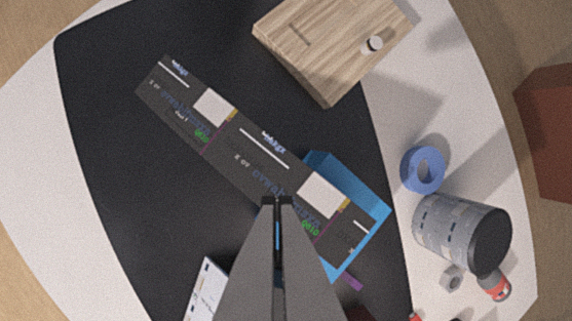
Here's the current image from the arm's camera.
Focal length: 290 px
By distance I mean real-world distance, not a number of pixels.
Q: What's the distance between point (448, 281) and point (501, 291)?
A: 4.7 inches
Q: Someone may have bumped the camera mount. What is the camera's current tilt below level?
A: 78 degrees
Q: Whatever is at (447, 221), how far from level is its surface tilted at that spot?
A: 90 degrees
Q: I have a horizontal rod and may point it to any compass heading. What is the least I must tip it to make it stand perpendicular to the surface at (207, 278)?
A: 37 degrees
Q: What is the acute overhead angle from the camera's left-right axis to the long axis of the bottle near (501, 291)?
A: 40 degrees
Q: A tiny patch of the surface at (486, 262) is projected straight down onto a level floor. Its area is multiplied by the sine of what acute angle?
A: 90 degrees
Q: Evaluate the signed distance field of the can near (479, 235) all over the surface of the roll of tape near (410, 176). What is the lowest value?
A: 0.3 inches
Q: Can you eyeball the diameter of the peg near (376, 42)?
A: 0.6 inches
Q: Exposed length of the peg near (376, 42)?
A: 0.9 inches
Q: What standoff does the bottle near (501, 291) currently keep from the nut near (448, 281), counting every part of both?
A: 0.9 inches
